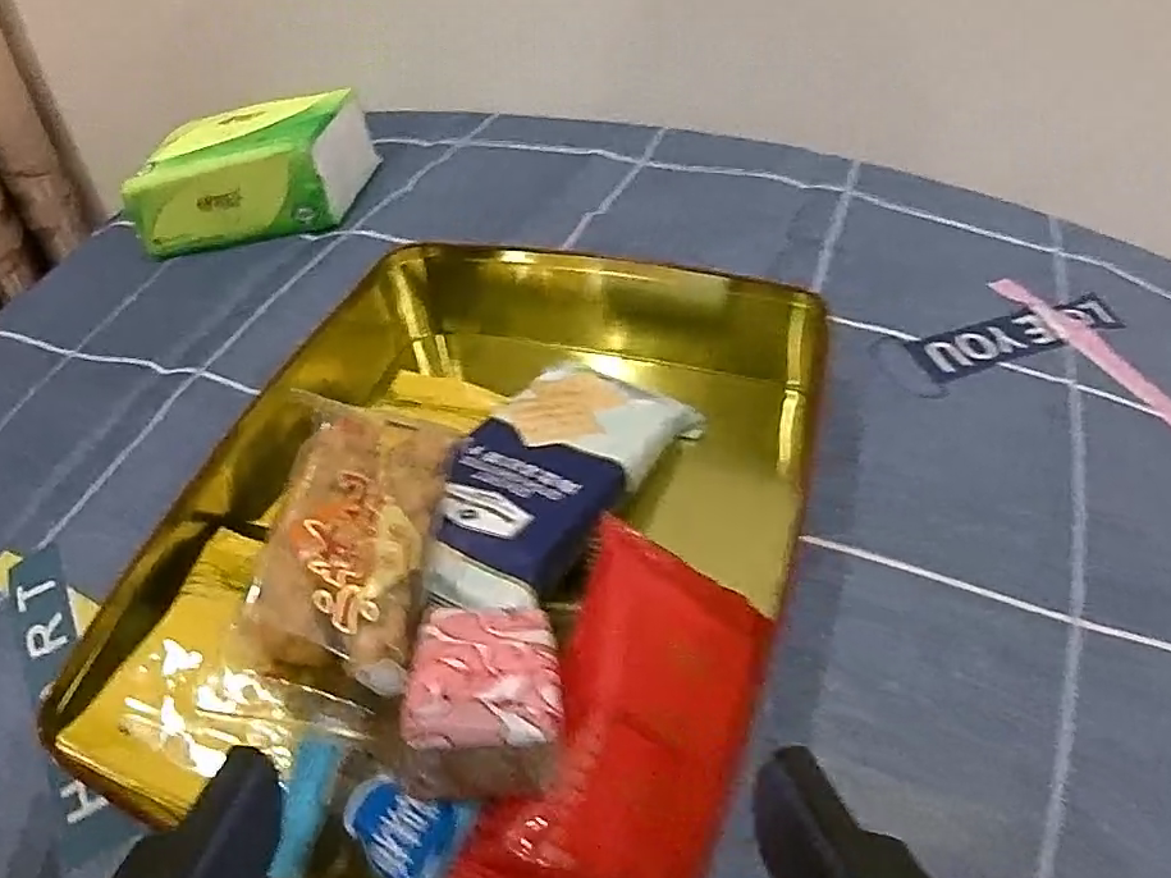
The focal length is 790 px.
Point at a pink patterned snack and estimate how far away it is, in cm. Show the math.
Position in the image: (480, 718)
Edges: (402, 702), (561, 702)
Span in the image = 561 - 402 = 159 px
Actual span ≈ 3.3 cm
Distance = focal length * actual span / span in the image = 790 * 3.3 / 159 = 16.4 cm
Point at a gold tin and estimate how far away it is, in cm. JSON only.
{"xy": [736, 348], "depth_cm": 28.5}
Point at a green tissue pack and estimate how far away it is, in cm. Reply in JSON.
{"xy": [266, 169], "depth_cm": 39.0}
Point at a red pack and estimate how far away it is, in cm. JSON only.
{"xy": [600, 863], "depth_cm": 16.8}
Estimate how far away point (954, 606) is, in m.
0.23
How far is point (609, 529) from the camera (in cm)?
21.1
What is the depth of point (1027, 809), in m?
0.18
